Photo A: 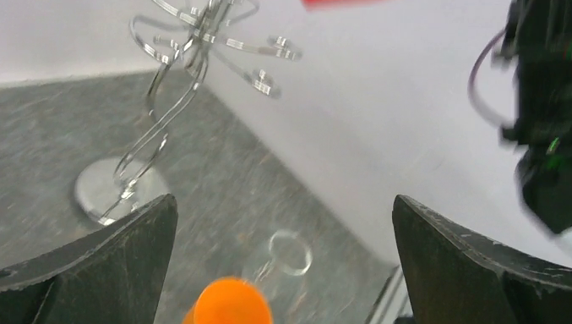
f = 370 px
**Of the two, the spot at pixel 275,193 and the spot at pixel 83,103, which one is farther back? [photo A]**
The spot at pixel 275,193

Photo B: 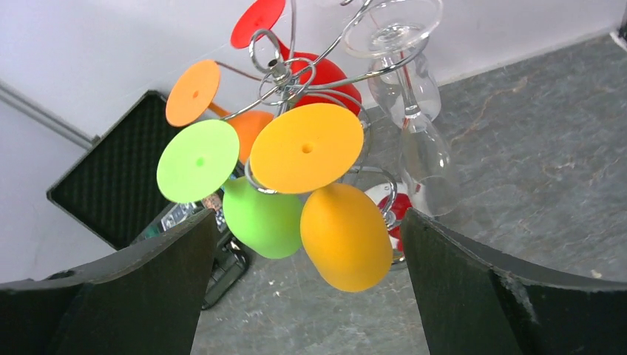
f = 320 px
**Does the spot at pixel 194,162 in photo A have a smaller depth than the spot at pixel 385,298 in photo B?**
No

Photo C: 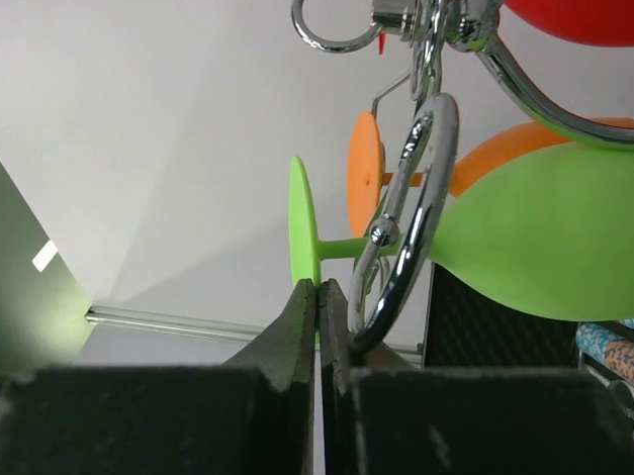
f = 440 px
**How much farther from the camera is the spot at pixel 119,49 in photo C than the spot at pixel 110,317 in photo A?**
44.1 cm

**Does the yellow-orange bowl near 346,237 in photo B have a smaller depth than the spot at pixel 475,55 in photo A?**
Yes

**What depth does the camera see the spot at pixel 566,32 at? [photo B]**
53.7 cm

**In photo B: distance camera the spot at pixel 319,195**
24.7 cm

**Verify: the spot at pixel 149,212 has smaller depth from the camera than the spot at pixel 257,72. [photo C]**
No

